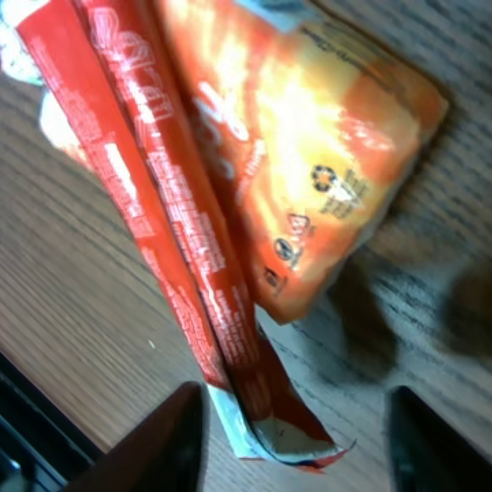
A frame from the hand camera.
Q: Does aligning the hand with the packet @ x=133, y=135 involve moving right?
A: no
